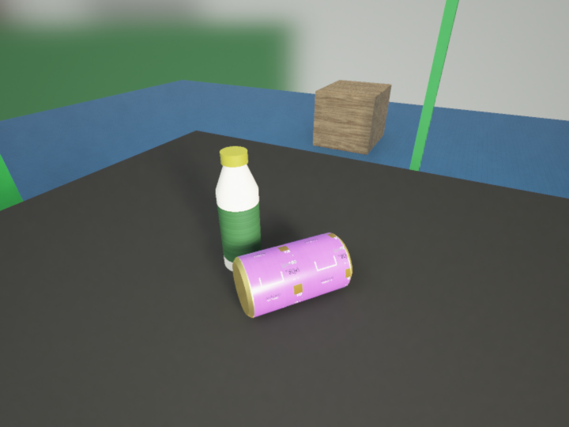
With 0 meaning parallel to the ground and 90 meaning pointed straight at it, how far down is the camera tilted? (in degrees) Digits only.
32

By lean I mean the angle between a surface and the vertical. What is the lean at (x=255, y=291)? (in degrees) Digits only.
32

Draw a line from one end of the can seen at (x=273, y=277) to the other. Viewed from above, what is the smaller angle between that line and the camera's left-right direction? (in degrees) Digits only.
23

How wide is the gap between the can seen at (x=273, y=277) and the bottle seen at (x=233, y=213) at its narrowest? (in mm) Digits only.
24

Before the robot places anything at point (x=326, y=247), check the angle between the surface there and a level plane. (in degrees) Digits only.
18

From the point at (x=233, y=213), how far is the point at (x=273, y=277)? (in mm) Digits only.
90

